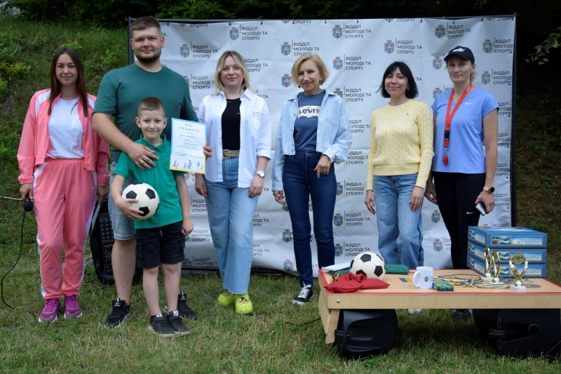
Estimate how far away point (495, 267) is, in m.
3.124
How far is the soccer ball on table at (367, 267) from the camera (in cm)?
315.2
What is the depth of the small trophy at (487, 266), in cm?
317.0
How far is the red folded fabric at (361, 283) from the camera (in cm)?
296.5
